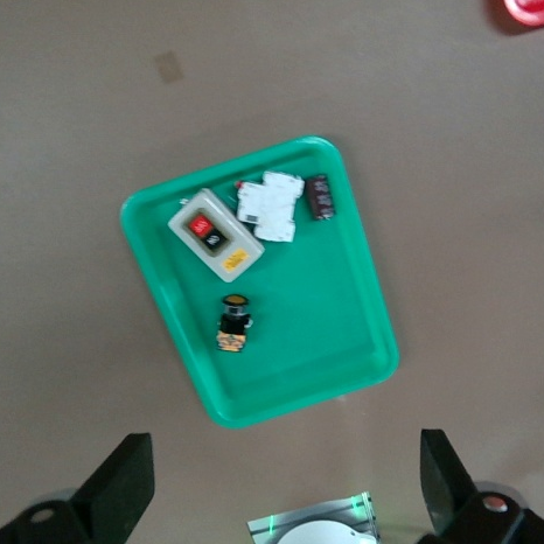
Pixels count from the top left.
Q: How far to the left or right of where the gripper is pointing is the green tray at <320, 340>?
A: Something like 1.3 cm to the right.
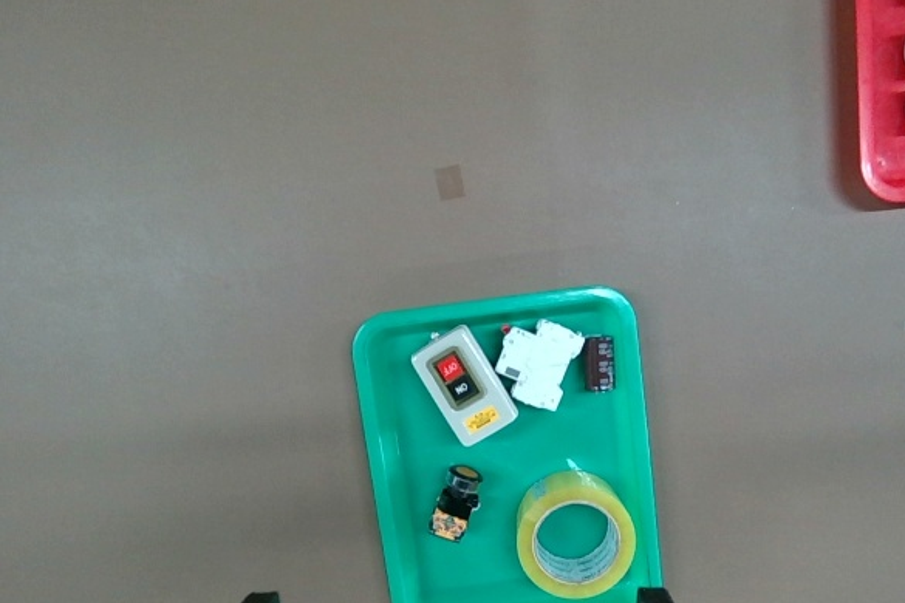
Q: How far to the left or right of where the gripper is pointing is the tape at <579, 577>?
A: Something like 8.4 cm to the right.
